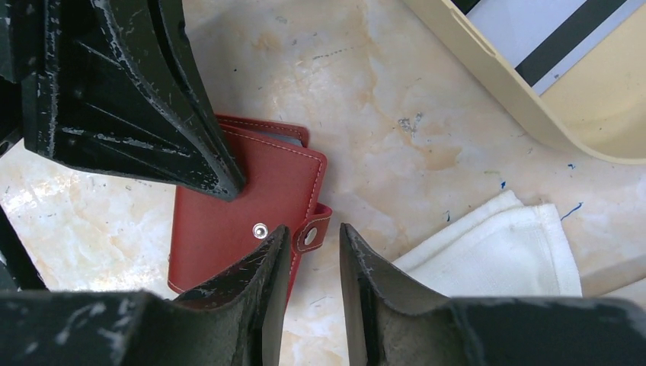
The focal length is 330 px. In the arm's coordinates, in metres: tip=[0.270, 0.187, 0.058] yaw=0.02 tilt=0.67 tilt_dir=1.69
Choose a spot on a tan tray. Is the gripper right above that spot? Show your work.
Tan tray: pixel (586, 116)
Going straight down, the gripper lands at: (318, 217)
Gap right in the image ~ 0.135 m
Gap up in the image ~ 0.051 m
Image right, in the arm's axes = (cos(yaw), sin(yaw)) = (cos(0.02), sin(0.02)) = (1.000, 0.020)
Image up, in the arm's axes = (-sin(yaw), cos(yaw)) = (-0.020, 1.000)
Move = gap right * image right + gap up * image up = 0.135 * (1.000, 0.020) + 0.051 * (-0.020, 1.000) = (0.134, 0.054) m
Target = tip + move = (0.270, 0.187) + (0.134, 0.054) = (0.404, 0.241) m
Length of the move = sqrt(0.134**2 + 0.054**2) = 0.144 m
Lined up (within 0.02 m)? 0.144 >= 0.02, so no
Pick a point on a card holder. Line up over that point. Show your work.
Card holder: pixel (221, 229)
Going straight down, the gripper lands at: (318, 217)
Gap right in the image ~ -0.056 m
Gap up in the image ~ -0.013 m
Image right, in the arm's axes = (cos(yaw), sin(yaw)) = (cos(0.02), sin(0.02)) = (1.000, 0.020)
Image up, in the arm's axes = (-sin(yaw), cos(yaw)) = (-0.020, 1.000)
Move = gap right * image right + gap up * image up = -0.056 * (1.000, 0.020) + (-0.013) * (-0.020, 1.000) = (-0.056, -0.014) m
Target = tip + move = (0.270, 0.187) + (-0.056, -0.014) = (0.214, 0.173) m
Length of the move = sqrt((-0.056)**2 + (-0.014)**2) = 0.058 m
Lined up to begin with (within 0.02 m)? 0.058 >= 0.02, so no
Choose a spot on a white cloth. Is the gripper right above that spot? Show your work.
White cloth: pixel (499, 255)
Going straight down, the gripper lands at: (318, 217)
Gap right in the image ~ 0.102 m
Gap up in the image ~ -0.025 m
Image right, in the arm's axes = (cos(yaw), sin(yaw)) = (cos(0.02), sin(0.02)) = (1.000, 0.020)
Image up, in the arm's axes = (-sin(yaw), cos(yaw)) = (-0.020, 1.000)
Move = gap right * image right + gap up * image up = 0.102 * (1.000, 0.020) + (-0.025) * (-0.020, 1.000) = (0.102, -0.023) m
Target = tip + move = (0.270, 0.187) + (0.102, -0.023) = (0.372, 0.164) m
Length of the move = sqrt(0.102**2 + (-0.023)**2) = 0.105 m
Lined up (within 0.02 m)? 0.105 >= 0.02, so no
